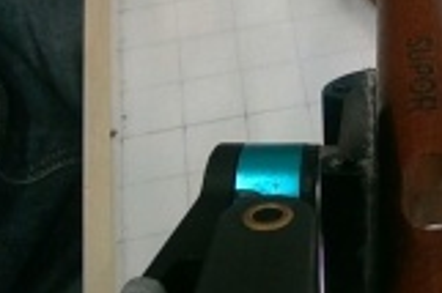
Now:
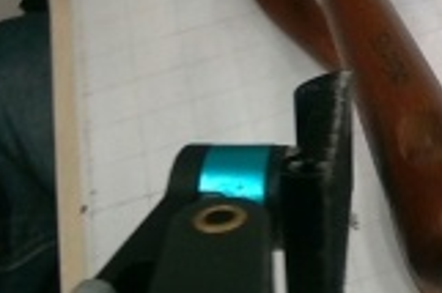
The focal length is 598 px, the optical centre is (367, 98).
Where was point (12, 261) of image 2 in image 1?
[28, 176]
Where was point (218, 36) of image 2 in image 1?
out of view
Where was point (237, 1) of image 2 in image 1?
out of view
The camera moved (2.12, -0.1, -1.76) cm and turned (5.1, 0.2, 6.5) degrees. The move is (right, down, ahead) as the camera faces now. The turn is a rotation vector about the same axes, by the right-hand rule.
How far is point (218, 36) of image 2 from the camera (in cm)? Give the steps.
In image 1: out of view, so can't triangulate
Estimated depth ≈ 28.2 cm
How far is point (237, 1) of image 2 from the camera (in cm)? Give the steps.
In image 1: out of view, so can't triangulate
Estimated depth ≈ 29.3 cm
